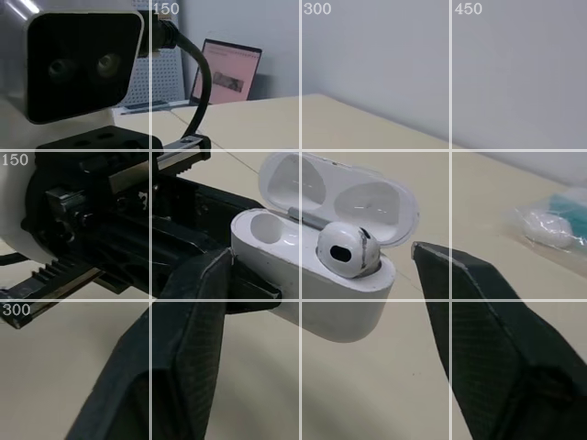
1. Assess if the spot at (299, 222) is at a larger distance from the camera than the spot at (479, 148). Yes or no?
No.
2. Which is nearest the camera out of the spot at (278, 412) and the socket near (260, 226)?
The socket near (260, 226).
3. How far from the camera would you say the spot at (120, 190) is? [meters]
0.132 m.
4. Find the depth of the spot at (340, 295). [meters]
0.095 m.
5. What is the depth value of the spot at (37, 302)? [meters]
0.118 m.
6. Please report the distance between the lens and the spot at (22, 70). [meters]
0.105 m.
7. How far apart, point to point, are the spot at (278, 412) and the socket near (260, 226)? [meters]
0.150 m.
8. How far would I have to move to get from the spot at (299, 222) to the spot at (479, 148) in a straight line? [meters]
0.657 m.
